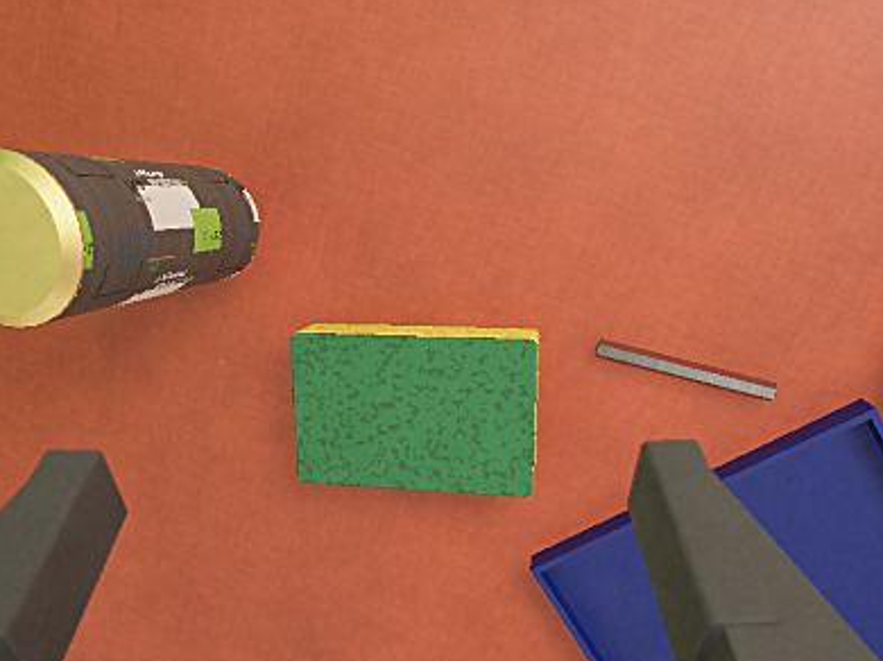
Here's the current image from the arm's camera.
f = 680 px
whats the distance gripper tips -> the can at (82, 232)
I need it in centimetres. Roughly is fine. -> 14 cm
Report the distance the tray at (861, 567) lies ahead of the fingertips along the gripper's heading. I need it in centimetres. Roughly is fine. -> 11 cm
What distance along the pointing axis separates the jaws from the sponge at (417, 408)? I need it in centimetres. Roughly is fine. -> 15 cm
